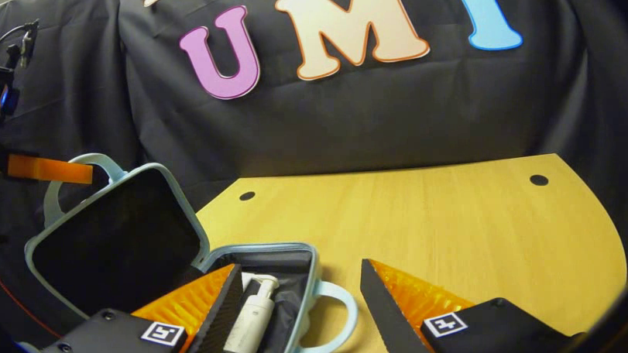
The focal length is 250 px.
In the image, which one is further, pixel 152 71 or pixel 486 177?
pixel 152 71

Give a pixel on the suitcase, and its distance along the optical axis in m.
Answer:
(296, 265), 0.426 m

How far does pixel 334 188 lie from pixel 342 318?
484 mm

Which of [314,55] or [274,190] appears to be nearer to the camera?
[314,55]

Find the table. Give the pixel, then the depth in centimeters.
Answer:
[459,224], 47.8 centimeters

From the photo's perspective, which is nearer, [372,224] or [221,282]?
[221,282]

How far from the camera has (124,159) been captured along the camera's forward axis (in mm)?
832

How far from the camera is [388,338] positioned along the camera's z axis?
8.7 cm

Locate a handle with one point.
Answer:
(101, 160)

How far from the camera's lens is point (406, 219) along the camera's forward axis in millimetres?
550

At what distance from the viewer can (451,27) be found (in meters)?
0.49

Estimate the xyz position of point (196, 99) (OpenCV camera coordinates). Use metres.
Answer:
(-0.438, -0.323, 0.809)

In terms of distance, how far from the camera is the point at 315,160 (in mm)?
839

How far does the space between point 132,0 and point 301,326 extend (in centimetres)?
141.7

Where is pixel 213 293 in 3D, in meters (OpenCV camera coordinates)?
(-0.052, 0.072, 0.110)

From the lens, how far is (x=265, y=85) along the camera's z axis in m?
0.73

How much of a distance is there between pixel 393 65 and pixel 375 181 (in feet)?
1.30

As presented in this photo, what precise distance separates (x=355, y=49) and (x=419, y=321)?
0.71 m

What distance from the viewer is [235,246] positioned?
0.46 m

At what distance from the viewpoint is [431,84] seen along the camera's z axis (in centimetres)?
60.7
